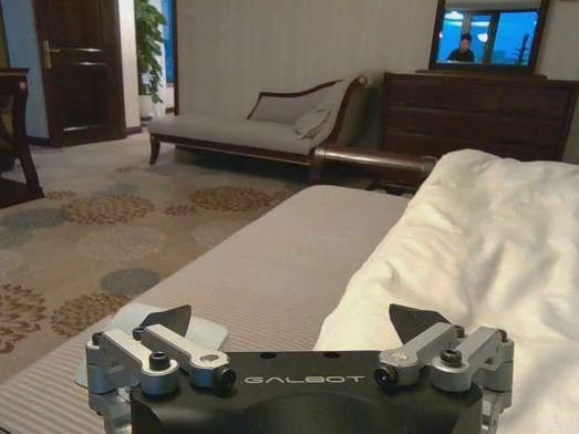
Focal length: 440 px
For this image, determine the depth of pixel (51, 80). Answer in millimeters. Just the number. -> 3809
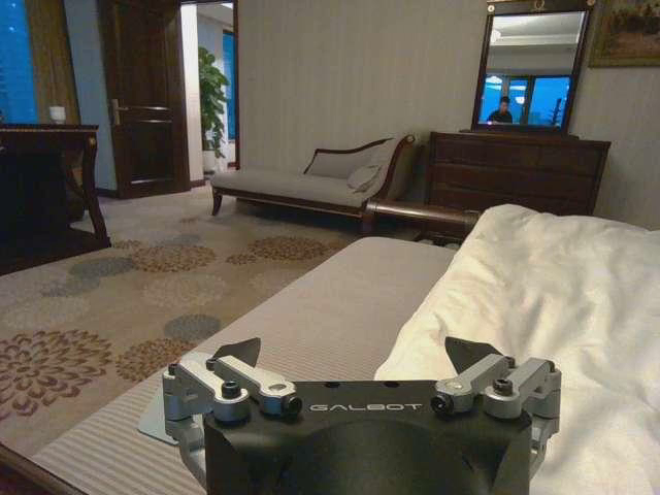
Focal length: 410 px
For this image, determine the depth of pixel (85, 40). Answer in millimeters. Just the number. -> 3691
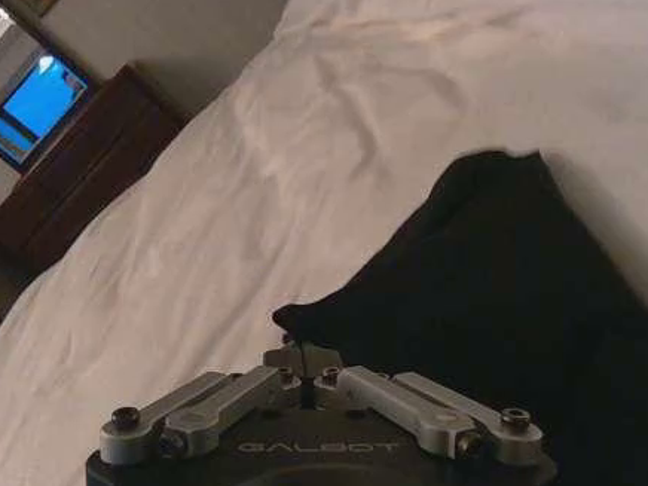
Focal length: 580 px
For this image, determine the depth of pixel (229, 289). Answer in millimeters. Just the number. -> 547
